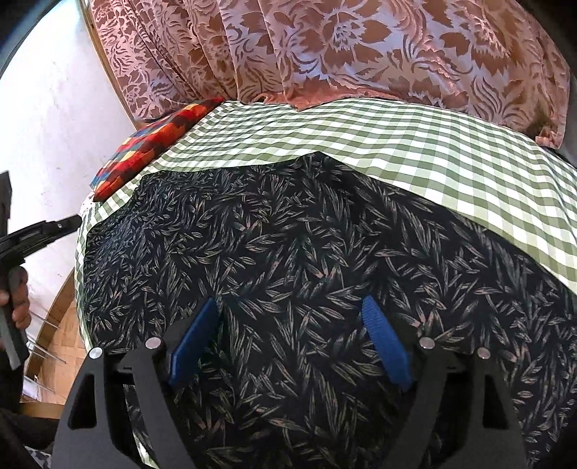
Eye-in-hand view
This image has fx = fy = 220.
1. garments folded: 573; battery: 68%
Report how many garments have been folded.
573 garments have been folded.
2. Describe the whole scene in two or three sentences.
A black cloth with a pale leaf print is spread over a green and white checked cover. Behind it are a brown floral fabric and a folded red plaid cloth, with a white wall on the left. Black gripper jaws with blue pads reach in from the bottom, and part of another handheld gripper shows at the left edge.
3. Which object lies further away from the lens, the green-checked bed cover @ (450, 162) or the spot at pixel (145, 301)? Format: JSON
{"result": "green-checked bed cover @ (450, 162)"}
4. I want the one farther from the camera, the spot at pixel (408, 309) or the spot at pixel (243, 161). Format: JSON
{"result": "spot at pixel (243, 161)"}
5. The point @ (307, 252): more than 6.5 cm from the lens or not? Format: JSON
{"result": true}
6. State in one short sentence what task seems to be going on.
Someone seems to be handling or folding a dark leaf-print cloth using handheld grippers.
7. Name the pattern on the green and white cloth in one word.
Checked
